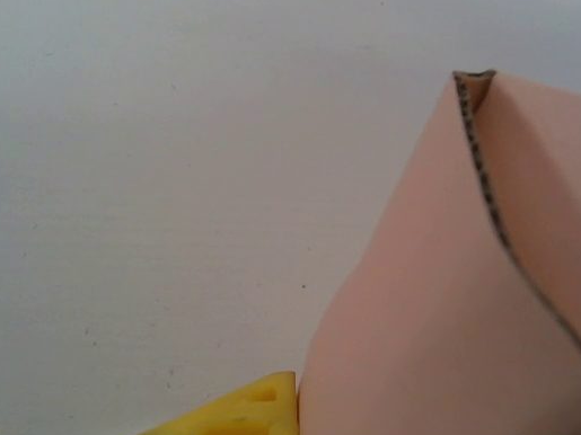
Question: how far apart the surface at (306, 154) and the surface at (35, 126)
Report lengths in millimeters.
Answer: About 89 millimeters apart.

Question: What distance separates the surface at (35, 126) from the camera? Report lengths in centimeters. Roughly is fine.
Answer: The depth is 14 centimeters.

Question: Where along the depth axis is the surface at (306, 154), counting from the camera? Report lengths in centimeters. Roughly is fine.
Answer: It's roughly 16 centimeters from the lens.

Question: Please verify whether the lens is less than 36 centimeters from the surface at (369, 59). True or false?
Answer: True.

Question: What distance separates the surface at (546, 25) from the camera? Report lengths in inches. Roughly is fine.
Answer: Maybe 8 inches.

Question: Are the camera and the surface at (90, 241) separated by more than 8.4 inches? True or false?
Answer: False.

